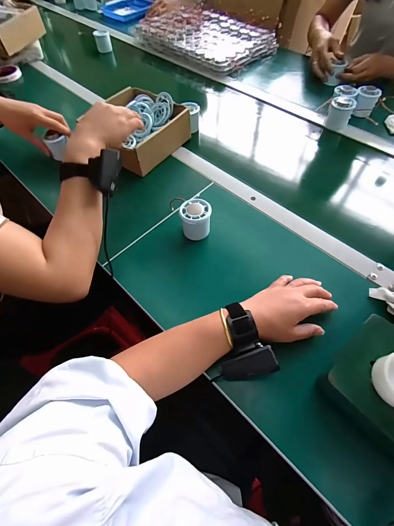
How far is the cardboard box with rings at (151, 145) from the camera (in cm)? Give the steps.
Edges: (141, 88), (141, 176)
Physical span ~ 21.1 cm
Apparent span = 176 - 88 = 88 px
Focal length ~ 260 px
Depth = focal length * physical span / apparent span = 260 * 21.1 / 88 = 62.3 cm
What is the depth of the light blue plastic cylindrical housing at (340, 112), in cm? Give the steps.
Edges: (346, 96), (331, 130)
Physical span ~ 9.2 cm
Apparent span = sqrt((346 - 331)**2 + (130 - 96)**2) = 37 px
Depth = focal length * physical span / apparent span = 260 * 9.2 / 37 = 64.6 cm
